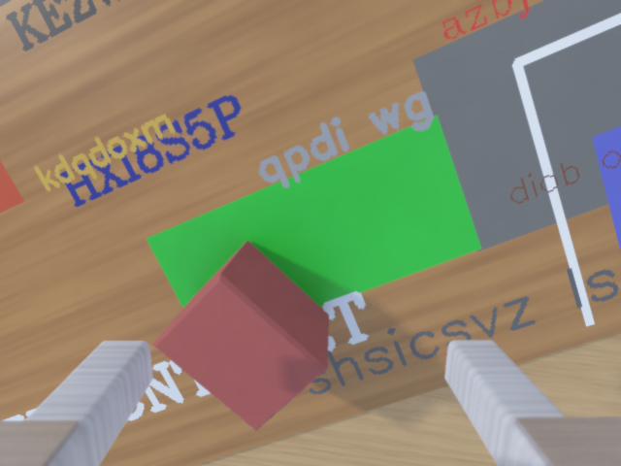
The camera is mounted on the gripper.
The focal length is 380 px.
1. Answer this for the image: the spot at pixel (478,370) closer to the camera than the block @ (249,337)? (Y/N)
Y
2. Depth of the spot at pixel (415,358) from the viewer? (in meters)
About 0.172m from the camera.
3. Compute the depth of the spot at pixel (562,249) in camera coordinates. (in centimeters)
Approximately 15.6cm.
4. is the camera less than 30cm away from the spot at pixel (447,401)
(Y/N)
Y
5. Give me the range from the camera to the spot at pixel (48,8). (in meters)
The spot at pixel (48,8) sits about 0.144m away.
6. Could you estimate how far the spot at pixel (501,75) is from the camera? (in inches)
It's about 5.6in away.
